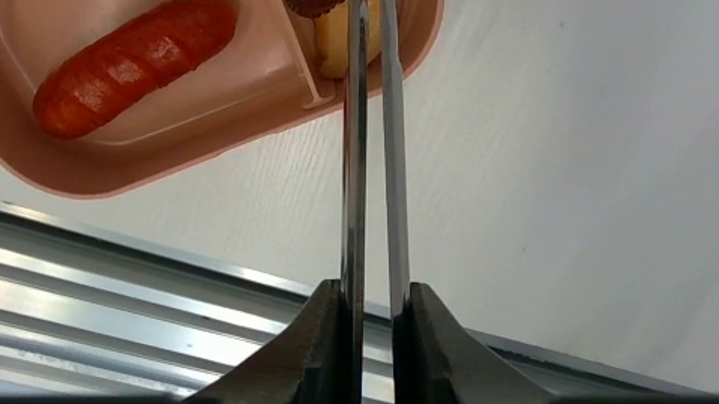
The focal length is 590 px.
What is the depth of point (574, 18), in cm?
26.5
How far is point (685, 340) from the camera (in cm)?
36.2
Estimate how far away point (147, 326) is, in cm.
32.3
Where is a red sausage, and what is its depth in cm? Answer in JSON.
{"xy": [168, 41], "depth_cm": 22.2}
